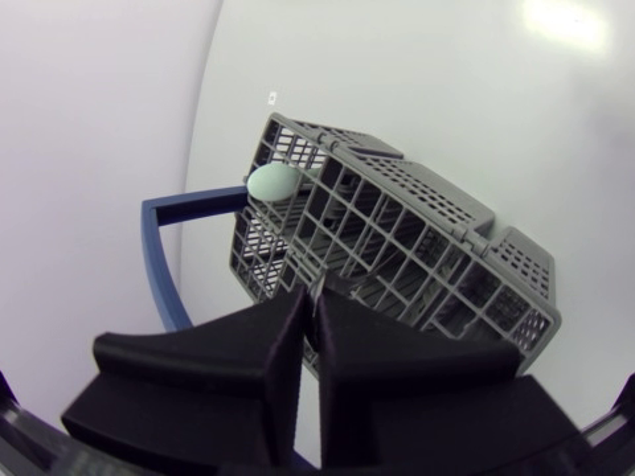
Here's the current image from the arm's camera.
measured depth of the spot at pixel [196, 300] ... 67.2 centimeters
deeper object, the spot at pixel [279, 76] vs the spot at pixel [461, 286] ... the spot at pixel [279, 76]
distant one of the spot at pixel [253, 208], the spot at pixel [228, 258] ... the spot at pixel [228, 258]
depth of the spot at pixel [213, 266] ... 57.2 centimeters
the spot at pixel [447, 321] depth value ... 13.2 centimeters
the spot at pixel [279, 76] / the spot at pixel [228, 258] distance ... 32.2 centimeters
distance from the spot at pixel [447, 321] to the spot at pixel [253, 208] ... 16.2 centimeters
